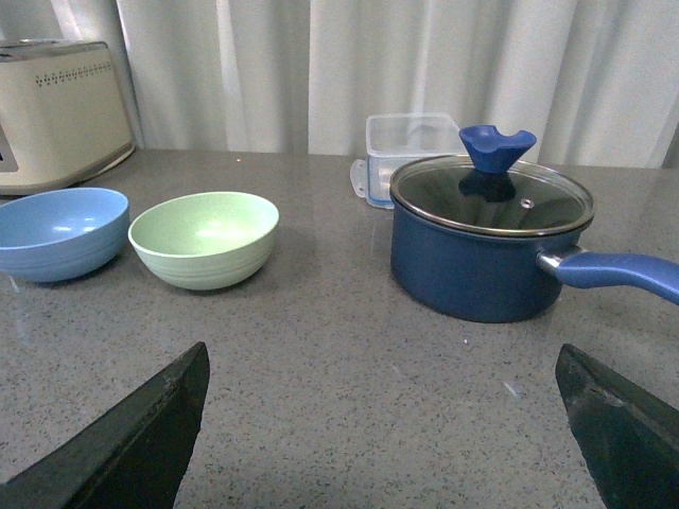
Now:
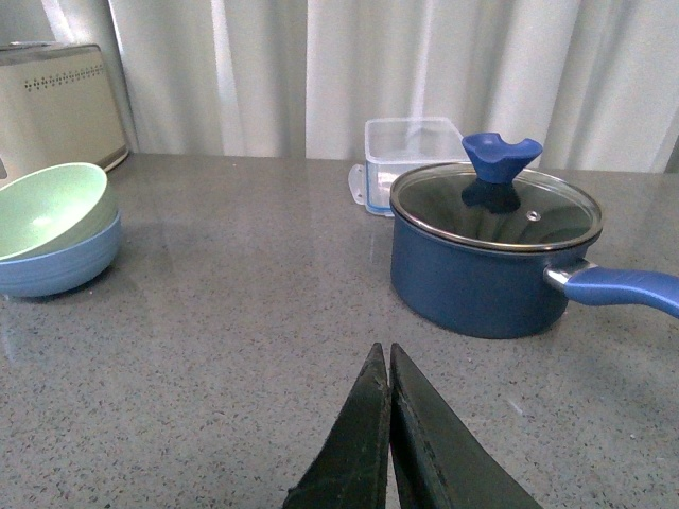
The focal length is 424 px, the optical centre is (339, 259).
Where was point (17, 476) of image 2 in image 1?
[36, 445]
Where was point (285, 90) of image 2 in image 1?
[288, 87]
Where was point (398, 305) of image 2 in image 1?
[397, 292]
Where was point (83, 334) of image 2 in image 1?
[94, 318]
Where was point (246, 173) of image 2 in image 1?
[250, 168]
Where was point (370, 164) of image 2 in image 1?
[371, 159]
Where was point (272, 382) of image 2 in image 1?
[276, 361]
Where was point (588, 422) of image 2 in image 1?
hidden
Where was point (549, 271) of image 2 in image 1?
[541, 256]
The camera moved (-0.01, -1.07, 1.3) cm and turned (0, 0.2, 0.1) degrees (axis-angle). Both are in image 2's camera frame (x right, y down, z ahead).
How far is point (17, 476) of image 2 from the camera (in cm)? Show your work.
Match in image 1: (36, 445)
Lens distortion: small
Corrected for the turn = (36, 445) rotated by (0, -0.2, -0.1) degrees = (34, 446)
Shift in y = 446 - 476 = -30 px
Pixels from centre = 446 - 259 = 187 px
Depth = (focal length × move down - pixels from centre × move ahead) / shift = (424 × (-1.07) - 187 × 1.3) / (-30) = (-453.68 - 243.1) / (-30) = -696.78 / (-30) = 23.2 cm
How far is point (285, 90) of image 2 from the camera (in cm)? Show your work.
Match in image 1: (288, 87)
Lens distortion: small
Corrected for the turn = (288, 87) rotated by (0, -0.2, -0.1) degrees = (286, 87)
Shift in y = 87 - 90 = -3 px, too small to triangulate
Depth ≈ 68.6 cm
